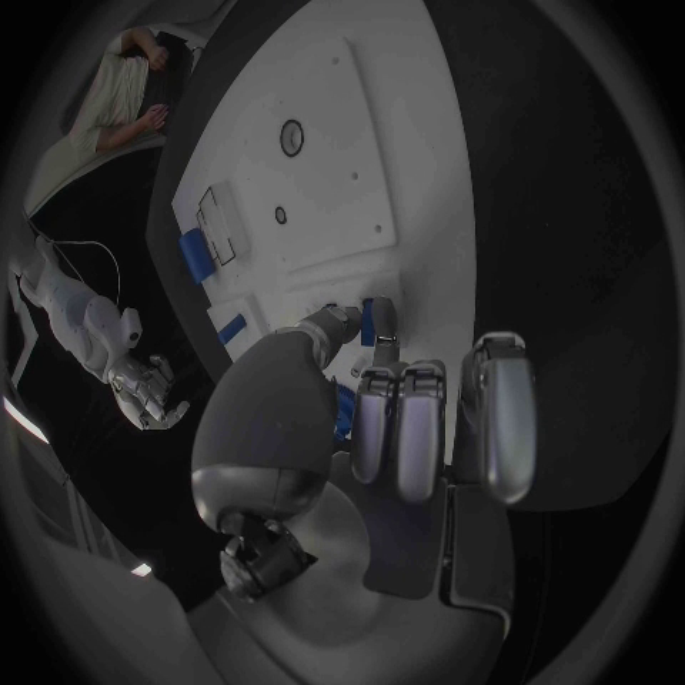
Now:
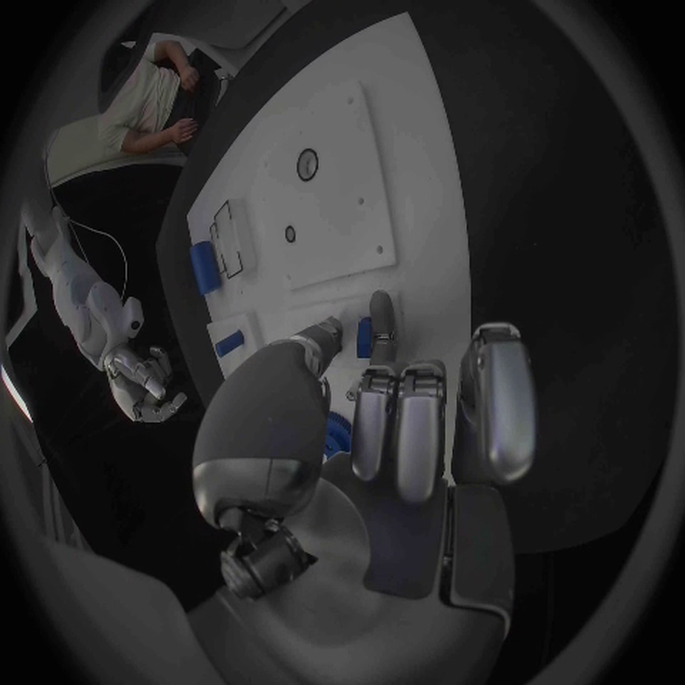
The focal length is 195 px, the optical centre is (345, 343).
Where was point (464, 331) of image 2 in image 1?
[469, 312]
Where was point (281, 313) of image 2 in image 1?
[280, 294]
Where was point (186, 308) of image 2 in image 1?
[184, 295]
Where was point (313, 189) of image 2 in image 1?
[300, 165]
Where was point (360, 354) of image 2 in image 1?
[363, 342]
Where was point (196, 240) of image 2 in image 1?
[184, 229]
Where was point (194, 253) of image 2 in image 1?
[184, 243]
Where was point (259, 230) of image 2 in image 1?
[247, 212]
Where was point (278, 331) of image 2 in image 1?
[280, 315]
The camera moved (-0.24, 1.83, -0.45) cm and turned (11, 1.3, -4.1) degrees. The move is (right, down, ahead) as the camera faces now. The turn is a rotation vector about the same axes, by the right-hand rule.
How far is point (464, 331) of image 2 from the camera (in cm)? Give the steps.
Match in image 1: (469, 312)
Lens distortion: too large to triangulate
Depth: about 12.4 cm
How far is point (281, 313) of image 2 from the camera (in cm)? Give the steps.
Match in image 1: (280, 294)
Lens distortion: too large to triangulate
Depth: about 20.7 cm
